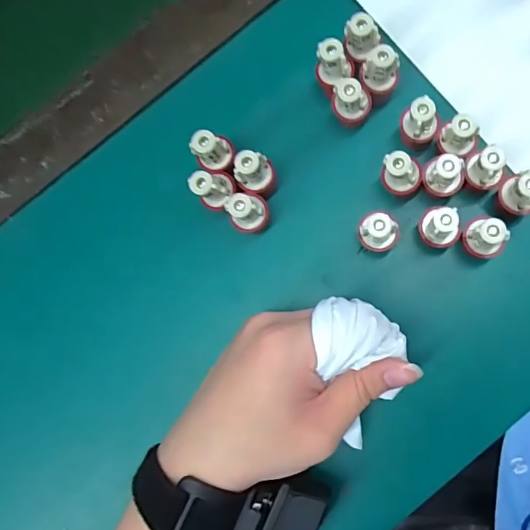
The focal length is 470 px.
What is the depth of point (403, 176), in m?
0.270
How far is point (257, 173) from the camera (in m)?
0.279
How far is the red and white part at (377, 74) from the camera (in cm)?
29.1
